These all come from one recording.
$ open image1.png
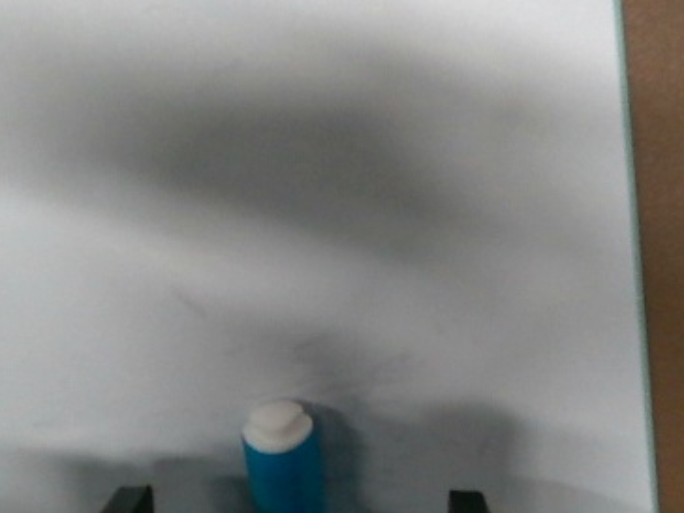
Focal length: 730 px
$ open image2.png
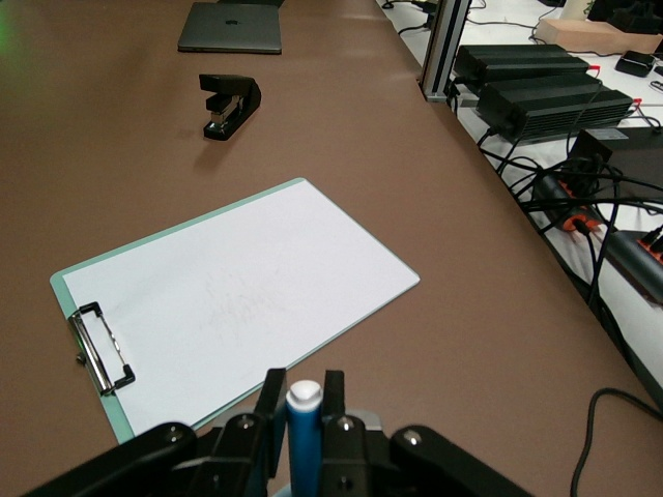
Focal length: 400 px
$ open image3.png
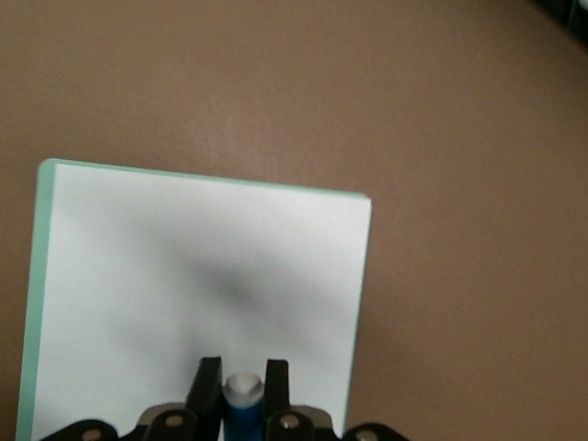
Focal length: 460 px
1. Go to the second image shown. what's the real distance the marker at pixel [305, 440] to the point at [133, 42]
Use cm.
94.2 cm.
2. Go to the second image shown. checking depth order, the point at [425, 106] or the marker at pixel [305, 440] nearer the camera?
The marker at pixel [305, 440].
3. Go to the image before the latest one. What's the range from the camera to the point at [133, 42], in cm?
82.8 cm.
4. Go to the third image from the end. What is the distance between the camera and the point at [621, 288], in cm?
15.7 cm.
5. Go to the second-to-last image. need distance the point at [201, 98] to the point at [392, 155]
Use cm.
34.1 cm.
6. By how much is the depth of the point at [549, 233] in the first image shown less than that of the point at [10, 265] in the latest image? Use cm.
14.3 cm.
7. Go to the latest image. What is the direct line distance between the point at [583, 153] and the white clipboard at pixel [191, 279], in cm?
28.7 cm.
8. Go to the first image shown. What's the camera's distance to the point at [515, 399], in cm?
16.4 cm.
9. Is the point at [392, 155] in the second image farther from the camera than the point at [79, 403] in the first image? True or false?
True.
